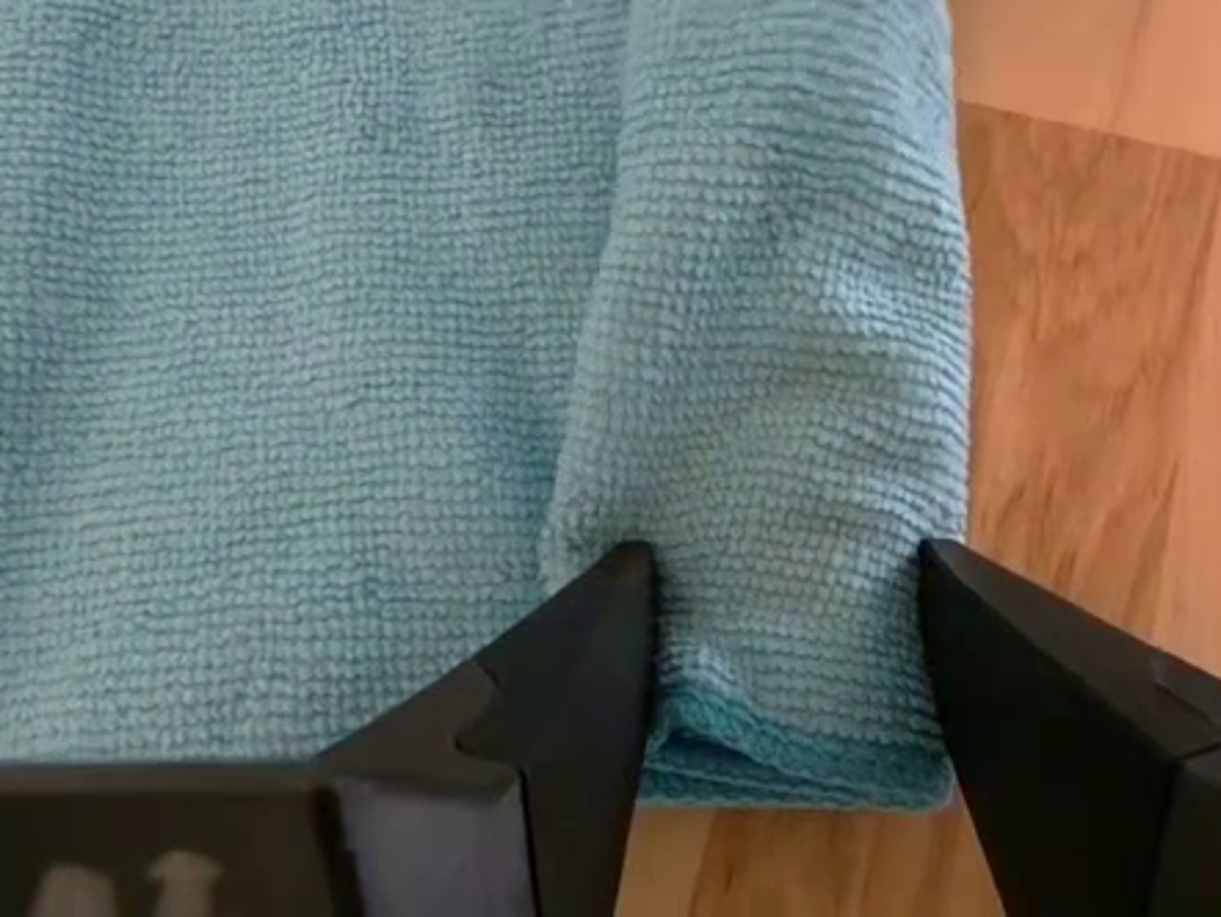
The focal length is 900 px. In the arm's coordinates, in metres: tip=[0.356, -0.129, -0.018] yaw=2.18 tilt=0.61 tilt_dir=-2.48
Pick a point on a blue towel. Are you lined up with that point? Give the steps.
Blue towel: pixel (385, 255)
Spot straight below the gripper: (778, 585)
Gap right in the picture ≈ -0.052 m
Gap up in the picture ≈ 0.044 m
Picture right, in the arm's axes = (cos(yaw), sin(yaw)) = (cos(2.18), sin(2.18)) = (-0.572, 0.820)
Picture up, in the arm's axes = (-sin(yaw), cos(yaw)) = (-0.820, -0.572)
Move = gap right * picture right + gap up * picture up = -0.052 * (-0.572, 0.820) + 0.044 * (-0.820, -0.572) = (-0.006, -0.068) m
Target = tip + move = (0.356, -0.129) + (-0.006, -0.068) = (0.350, -0.197) m
Distance to move = sqrt((-0.006)^2 + (-0.068)^2) = 0.068 m
Lined up (within 0.02 m)? 0.068 >= 0.02, so no
